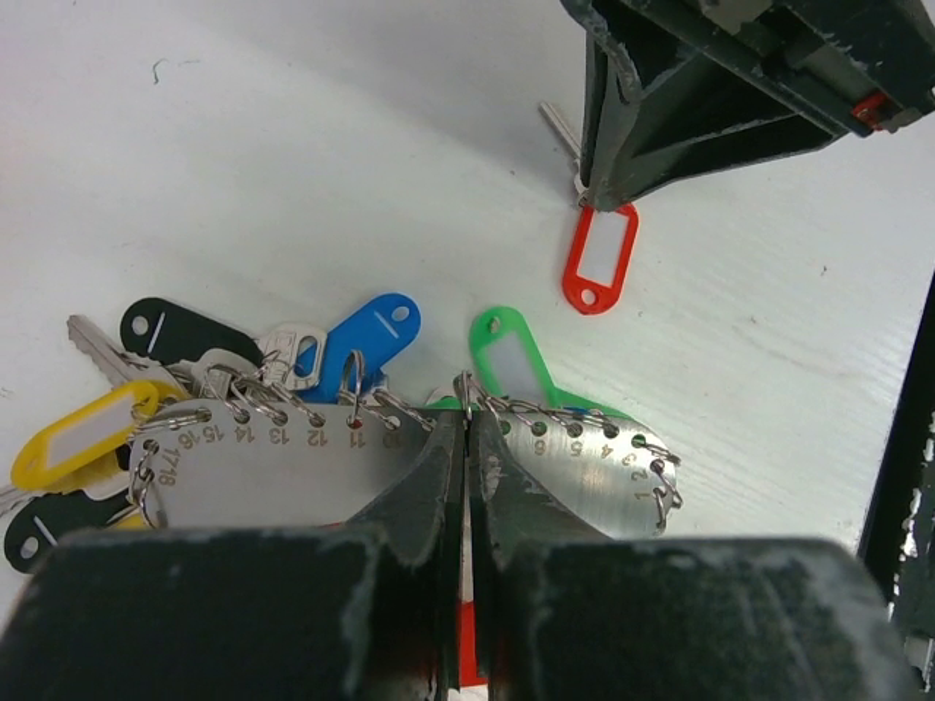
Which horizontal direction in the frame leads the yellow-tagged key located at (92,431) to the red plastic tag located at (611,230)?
right
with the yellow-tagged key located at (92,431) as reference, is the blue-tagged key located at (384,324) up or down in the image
up
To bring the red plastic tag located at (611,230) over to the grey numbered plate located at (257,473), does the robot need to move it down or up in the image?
down
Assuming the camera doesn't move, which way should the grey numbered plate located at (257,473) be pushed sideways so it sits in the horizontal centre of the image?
right
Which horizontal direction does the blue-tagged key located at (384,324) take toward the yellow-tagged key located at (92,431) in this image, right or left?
left
